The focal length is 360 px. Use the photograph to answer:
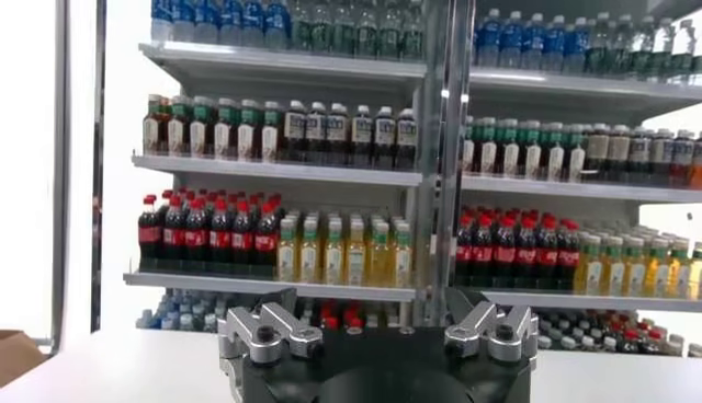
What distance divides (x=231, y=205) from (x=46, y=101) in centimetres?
128.4

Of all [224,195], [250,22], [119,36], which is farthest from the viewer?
[119,36]

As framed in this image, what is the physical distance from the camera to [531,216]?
4.146 feet

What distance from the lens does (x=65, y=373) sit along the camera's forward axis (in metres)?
0.45

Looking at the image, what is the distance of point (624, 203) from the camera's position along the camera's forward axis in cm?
150.2

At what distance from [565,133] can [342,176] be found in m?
0.74

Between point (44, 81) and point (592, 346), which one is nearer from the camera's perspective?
point (592, 346)

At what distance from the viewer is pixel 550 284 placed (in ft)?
3.79

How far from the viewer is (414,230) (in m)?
1.18

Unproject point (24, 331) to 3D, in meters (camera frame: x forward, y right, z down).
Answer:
(1.754, -1.594, 0.606)

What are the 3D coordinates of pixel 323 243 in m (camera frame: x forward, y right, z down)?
(1.154, -0.089, 0.116)

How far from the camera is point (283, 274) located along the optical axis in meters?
1.11

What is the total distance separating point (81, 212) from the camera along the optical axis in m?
1.72

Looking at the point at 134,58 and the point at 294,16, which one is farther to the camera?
the point at 134,58

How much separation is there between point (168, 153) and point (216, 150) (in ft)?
0.49

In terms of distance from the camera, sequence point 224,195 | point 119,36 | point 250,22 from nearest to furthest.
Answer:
point 250,22 → point 224,195 → point 119,36

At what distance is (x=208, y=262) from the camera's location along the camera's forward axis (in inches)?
43.79

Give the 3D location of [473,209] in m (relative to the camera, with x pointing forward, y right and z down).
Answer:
(1.389, 0.470, 0.009)

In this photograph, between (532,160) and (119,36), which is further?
(119,36)

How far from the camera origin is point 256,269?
3.663ft

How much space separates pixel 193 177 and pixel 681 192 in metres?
1.70

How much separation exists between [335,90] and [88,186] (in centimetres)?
128.9

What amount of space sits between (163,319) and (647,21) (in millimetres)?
1902
